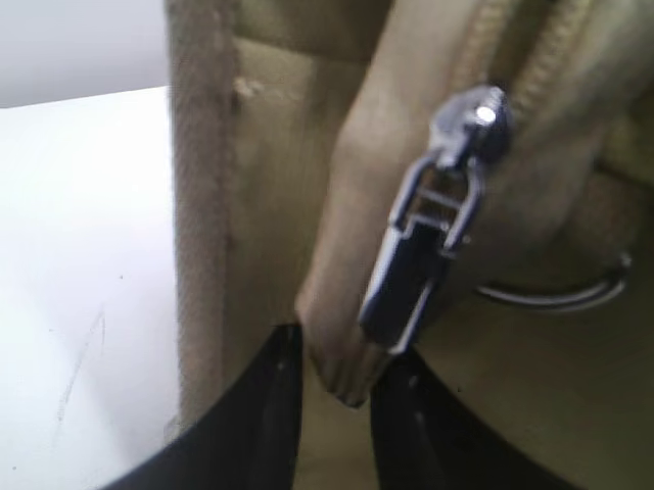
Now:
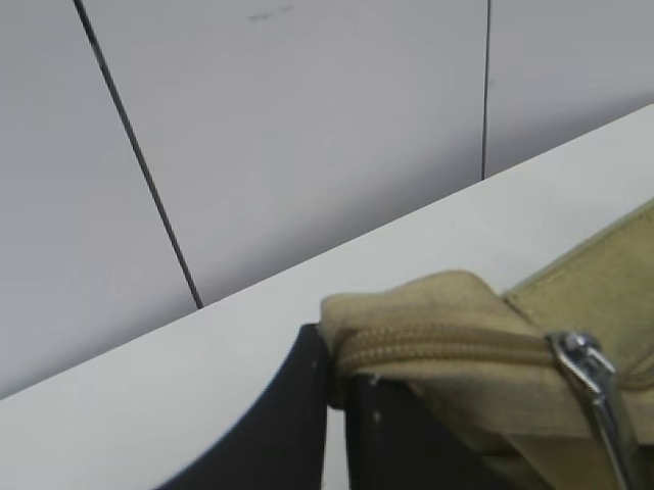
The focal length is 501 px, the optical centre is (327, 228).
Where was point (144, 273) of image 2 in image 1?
out of view
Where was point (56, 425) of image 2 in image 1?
out of view
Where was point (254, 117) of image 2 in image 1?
out of view
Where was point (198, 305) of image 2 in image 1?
out of view
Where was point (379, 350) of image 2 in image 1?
moved
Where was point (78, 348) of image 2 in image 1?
out of view
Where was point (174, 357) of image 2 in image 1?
out of view
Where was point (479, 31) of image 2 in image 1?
out of view
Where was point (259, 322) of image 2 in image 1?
out of view
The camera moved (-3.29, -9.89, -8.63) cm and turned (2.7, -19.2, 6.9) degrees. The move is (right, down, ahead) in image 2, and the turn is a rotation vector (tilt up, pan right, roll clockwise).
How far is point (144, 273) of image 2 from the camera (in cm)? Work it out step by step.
Match in image 1: out of view, so can't triangulate
Estimated depth ≈ 44.4 cm
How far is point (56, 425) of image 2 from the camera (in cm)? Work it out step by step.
Match in image 1: out of view, so can't triangulate
Estimated depth ≈ 37.9 cm
